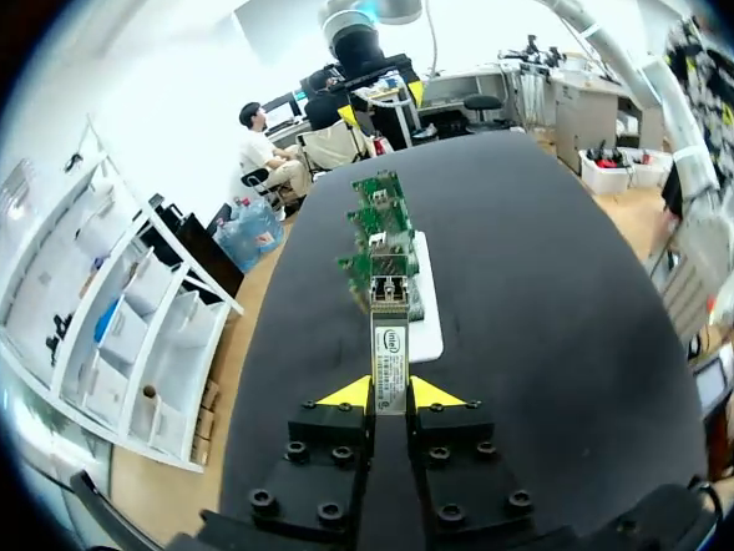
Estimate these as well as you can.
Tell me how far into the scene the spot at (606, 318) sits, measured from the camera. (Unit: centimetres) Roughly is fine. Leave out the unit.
23
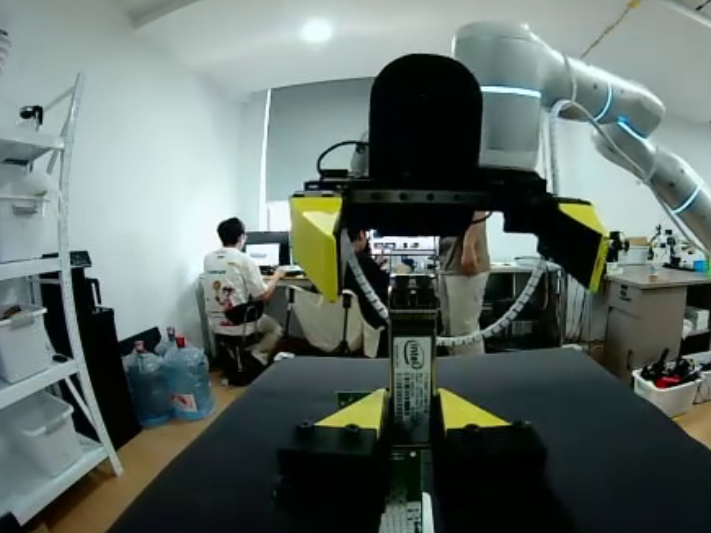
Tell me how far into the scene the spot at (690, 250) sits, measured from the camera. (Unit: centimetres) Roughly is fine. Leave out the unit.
184
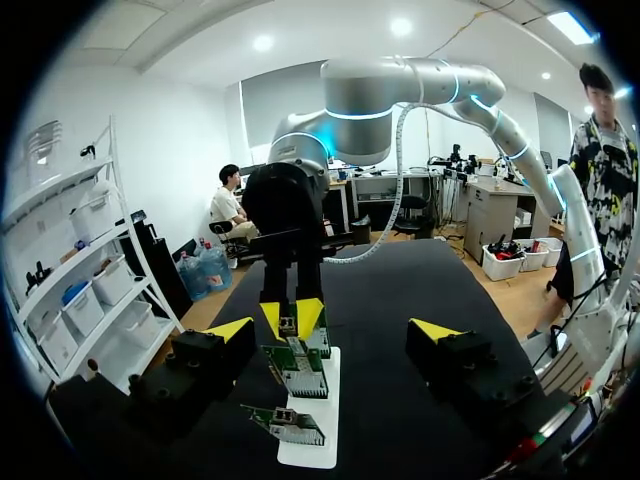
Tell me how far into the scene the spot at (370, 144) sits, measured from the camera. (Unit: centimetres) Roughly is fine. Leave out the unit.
26
